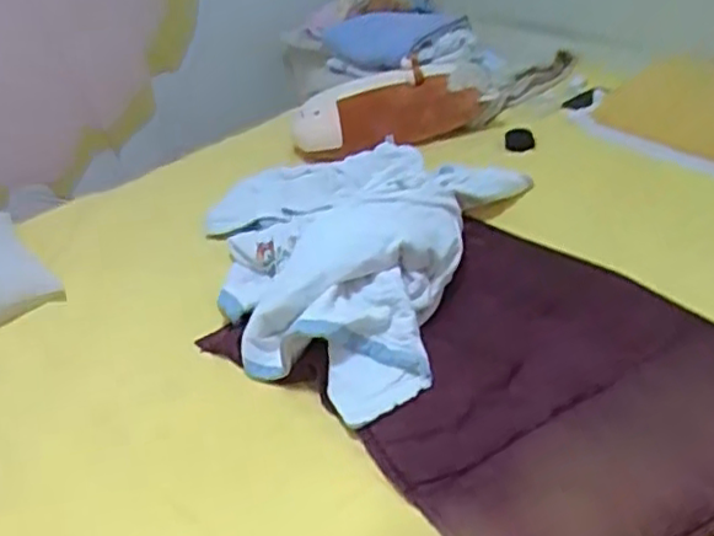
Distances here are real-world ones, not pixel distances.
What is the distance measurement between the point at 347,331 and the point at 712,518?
60.7 centimetres

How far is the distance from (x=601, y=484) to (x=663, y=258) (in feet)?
2.322

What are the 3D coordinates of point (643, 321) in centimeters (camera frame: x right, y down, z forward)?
(49.8, 9.3, 132.8)

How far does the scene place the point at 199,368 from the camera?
4.854ft

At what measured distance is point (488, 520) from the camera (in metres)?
1.052

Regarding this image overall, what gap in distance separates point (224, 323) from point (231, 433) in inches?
9.41

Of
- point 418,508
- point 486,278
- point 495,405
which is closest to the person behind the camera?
point 418,508

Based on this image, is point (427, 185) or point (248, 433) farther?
point (427, 185)

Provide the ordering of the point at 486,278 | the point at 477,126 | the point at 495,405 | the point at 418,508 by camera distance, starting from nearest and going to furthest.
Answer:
the point at 418,508, the point at 495,405, the point at 486,278, the point at 477,126

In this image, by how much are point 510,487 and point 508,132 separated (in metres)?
1.145

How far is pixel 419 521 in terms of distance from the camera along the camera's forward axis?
107.2 centimetres

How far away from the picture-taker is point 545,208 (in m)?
1.737

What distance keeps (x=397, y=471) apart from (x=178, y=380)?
21.90 inches

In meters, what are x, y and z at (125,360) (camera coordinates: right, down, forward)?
(-0.472, 0.190, 1.560)

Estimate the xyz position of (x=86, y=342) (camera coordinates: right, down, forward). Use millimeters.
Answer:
(-558, 153, 1575)

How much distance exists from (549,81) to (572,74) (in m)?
0.067

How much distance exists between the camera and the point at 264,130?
6.915ft

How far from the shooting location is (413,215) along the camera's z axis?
1511mm

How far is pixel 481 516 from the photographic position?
41.63 inches

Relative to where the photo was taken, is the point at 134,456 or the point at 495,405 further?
the point at 134,456

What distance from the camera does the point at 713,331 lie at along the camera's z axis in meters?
1.288

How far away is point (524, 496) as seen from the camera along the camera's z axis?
106.9 cm

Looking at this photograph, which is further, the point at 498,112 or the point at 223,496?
the point at 498,112
